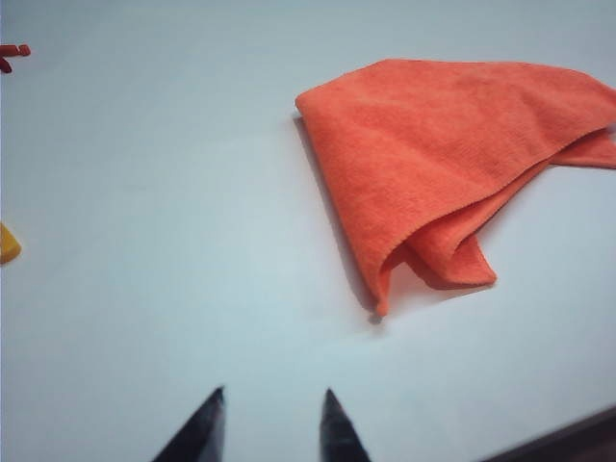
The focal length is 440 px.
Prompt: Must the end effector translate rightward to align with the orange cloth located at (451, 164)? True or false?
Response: True.

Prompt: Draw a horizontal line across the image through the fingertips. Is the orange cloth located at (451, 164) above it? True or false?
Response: True.

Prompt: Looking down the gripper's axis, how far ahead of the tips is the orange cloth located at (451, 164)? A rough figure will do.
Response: 17 centimetres.

